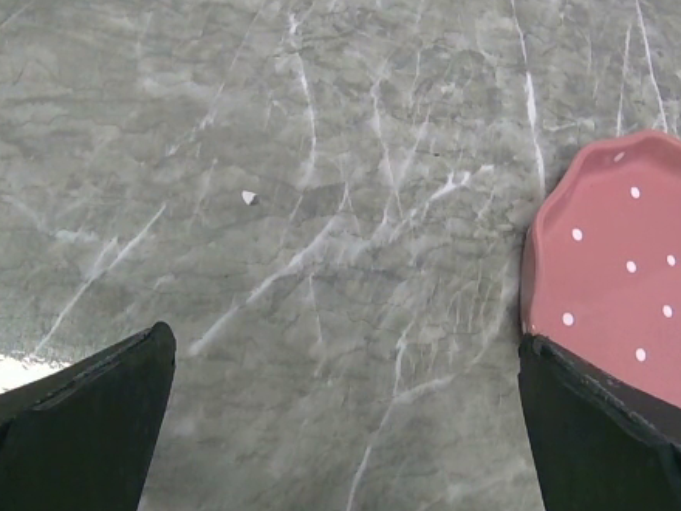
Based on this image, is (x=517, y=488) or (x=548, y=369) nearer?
(x=548, y=369)

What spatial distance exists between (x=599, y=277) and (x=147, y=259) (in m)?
0.21

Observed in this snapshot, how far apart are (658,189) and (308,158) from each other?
19.5 cm

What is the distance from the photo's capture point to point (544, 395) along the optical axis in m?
0.12

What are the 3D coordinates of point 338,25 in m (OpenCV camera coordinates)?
(-0.001, -0.108, 0.287)

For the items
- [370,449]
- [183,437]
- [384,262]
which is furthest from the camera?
[384,262]

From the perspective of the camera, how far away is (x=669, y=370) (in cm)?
28.9

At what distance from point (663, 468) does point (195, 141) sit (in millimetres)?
212

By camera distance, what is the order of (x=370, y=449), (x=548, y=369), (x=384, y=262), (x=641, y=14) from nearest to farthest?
1. (x=548, y=369)
2. (x=370, y=449)
3. (x=384, y=262)
4. (x=641, y=14)

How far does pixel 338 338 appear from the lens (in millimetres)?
245

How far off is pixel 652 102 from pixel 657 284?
0.395 feet

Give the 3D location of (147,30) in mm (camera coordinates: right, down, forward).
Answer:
(-79, -92, 253)

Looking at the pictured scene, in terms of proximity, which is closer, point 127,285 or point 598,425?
point 598,425

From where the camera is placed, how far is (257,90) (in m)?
0.26

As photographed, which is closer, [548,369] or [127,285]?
[548,369]

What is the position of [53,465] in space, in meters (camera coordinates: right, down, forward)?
(-0.045, 0.033, 0.096)

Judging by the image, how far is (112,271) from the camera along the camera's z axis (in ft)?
0.73

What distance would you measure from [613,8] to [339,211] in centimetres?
23.7

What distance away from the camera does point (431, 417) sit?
0.817 ft

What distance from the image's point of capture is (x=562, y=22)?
34.4 cm

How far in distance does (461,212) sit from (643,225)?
105 mm

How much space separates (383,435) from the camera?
0.786 feet

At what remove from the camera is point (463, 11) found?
31.9 centimetres
